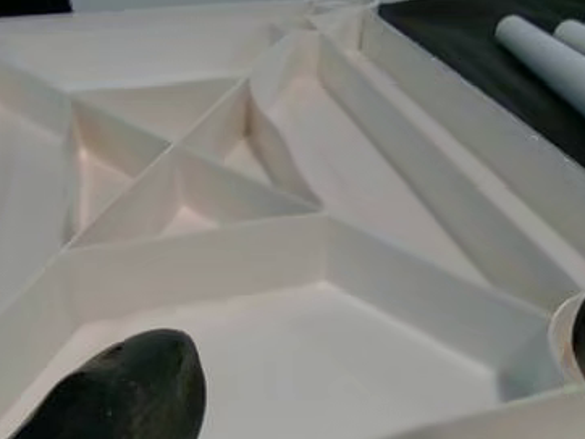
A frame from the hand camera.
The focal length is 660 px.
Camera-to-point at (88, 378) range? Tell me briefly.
Depth: 7.9cm.
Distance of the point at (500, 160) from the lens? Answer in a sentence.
It's about 33.1cm away.
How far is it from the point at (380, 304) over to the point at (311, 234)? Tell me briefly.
Just about 4.0cm.
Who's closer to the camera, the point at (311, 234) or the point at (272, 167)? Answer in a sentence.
That's the point at (311, 234).
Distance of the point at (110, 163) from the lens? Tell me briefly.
About 34.5cm.
